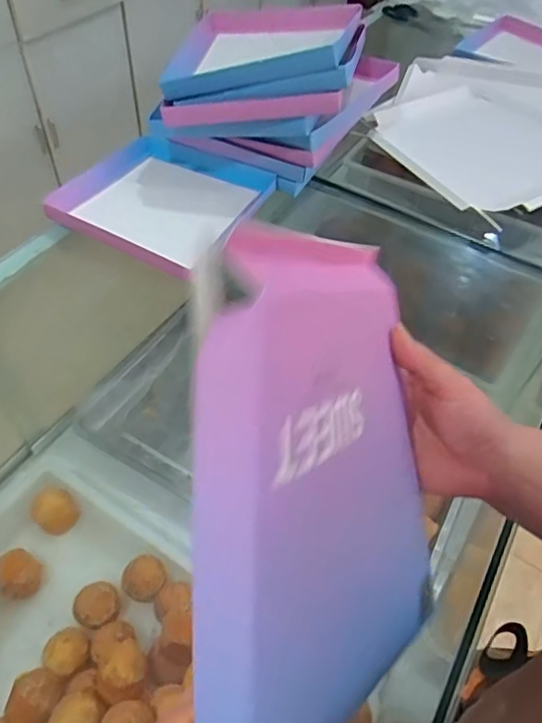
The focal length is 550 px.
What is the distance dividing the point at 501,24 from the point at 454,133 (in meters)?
0.383

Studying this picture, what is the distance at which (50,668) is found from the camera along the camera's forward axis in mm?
654

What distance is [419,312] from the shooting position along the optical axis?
1039mm

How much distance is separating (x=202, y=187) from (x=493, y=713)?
0.696 metres

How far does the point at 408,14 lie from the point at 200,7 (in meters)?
1.165

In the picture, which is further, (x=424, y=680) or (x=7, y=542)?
(x=7, y=542)

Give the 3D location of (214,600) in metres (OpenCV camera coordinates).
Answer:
(-0.024, 0.099, 0.227)

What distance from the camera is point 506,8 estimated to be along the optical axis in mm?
1234

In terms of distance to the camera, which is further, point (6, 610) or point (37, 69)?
point (37, 69)

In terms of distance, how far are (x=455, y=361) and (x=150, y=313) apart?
72.2 cm

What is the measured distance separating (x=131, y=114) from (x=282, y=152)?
167.5 centimetres

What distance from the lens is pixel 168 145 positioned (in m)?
0.804

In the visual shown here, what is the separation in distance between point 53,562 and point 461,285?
81.2 cm

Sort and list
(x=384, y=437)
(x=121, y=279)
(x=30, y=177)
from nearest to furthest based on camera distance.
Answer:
(x=384, y=437) < (x=121, y=279) < (x=30, y=177)

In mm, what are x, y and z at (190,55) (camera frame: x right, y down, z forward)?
(-124, -466, 837)

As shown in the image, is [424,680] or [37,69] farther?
[37,69]

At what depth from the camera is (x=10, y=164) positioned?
5.651ft

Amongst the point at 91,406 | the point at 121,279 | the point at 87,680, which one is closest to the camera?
the point at 87,680

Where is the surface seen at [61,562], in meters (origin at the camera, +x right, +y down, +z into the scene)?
(-0.310, 0.298, 0.813)

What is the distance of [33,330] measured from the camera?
146.6 centimetres

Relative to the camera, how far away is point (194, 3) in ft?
6.656

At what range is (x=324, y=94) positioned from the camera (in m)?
0.652

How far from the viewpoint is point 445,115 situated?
980 millimetres
